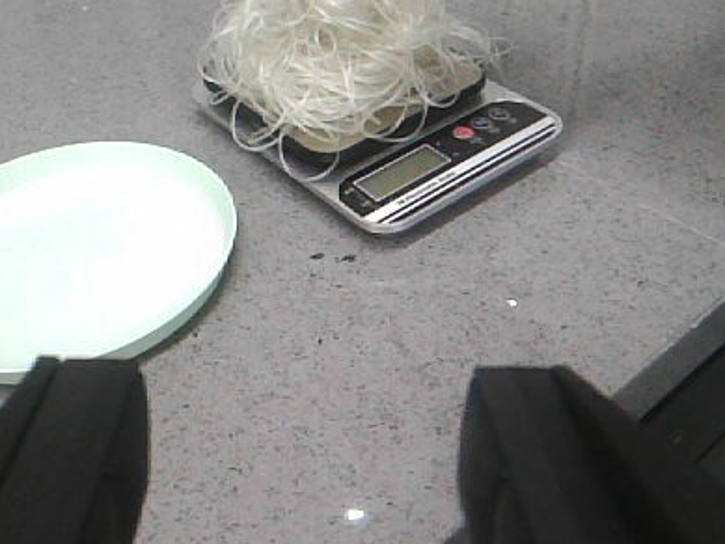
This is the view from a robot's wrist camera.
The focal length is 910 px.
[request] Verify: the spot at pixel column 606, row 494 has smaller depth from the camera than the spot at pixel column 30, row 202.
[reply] Yes
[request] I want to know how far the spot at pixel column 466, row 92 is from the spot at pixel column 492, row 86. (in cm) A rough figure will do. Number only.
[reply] 3
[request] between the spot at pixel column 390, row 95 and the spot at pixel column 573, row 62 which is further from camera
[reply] spot at pixel column 573, row 62
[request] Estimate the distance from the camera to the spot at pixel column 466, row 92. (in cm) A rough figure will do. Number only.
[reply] 54
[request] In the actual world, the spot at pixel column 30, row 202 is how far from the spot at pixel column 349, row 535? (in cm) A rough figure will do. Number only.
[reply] 29
